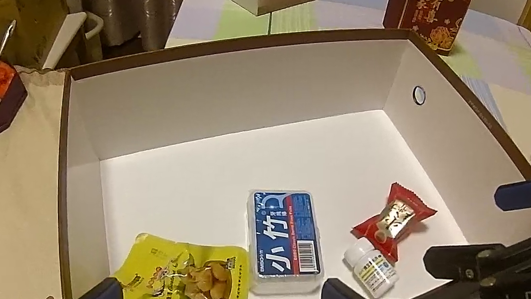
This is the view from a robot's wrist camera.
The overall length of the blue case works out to 8.4cm.
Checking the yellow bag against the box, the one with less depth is the yellow bag.
